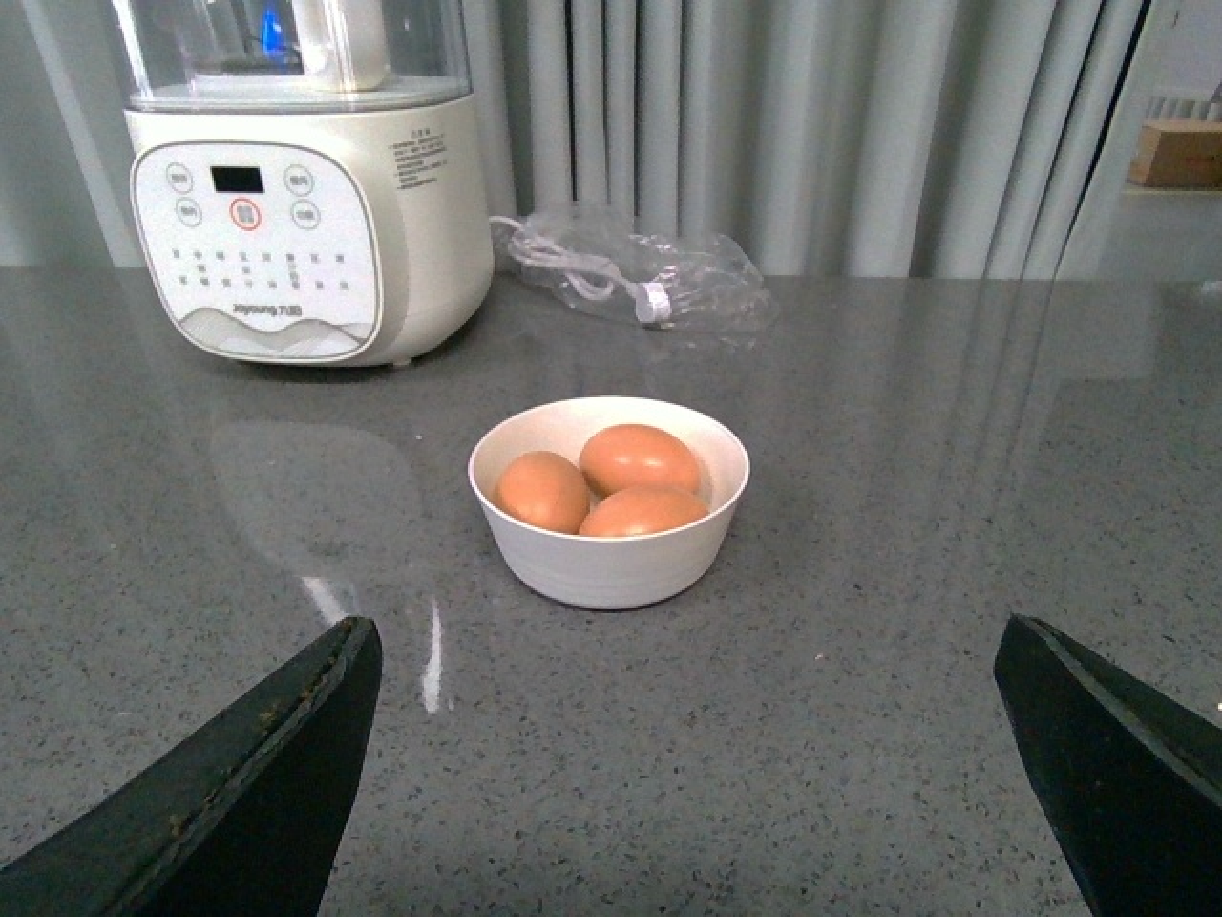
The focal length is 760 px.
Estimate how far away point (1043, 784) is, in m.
0.09
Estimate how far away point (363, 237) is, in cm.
44.1
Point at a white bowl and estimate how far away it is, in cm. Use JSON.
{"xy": [583, 572], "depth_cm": 28.9}
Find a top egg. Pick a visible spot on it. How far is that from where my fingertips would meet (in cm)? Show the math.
Where the fingertips would meet: pixel (673, 638), depth ≈ 10.0 cm
Top egg: pixel (625, 453), depth ≈ 34.5 cm
Ahead = object depth − fingertip depth = 34.5 − 10.0 = 24.5 cm
Right of the fingertips ≈ -0.3 cm
Down from the fingertips ≈ -2.9 cm
Total distance = √(ahead² + right² + down²) = √(24.5² + (-0.3)² + (-2.9)²) = 24.7 cm
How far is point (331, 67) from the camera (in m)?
0.43
